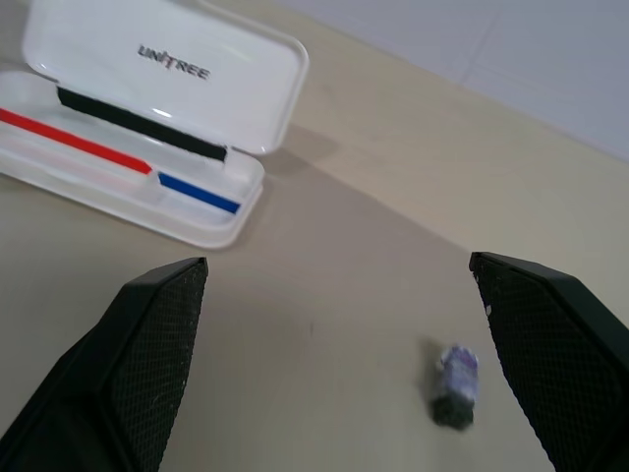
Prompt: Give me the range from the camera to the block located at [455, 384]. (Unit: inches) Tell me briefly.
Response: Around 8.7 inches.

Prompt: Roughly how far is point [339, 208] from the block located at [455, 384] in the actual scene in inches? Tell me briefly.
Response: Somewhere around 6.0 inches.

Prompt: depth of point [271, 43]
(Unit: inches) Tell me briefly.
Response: The camera is 11.2 inches from point [271, 43].

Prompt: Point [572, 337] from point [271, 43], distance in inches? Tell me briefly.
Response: Around 11.0 inches, point to point.

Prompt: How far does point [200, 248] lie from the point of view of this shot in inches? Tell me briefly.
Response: Estimated at 9.5 inches.

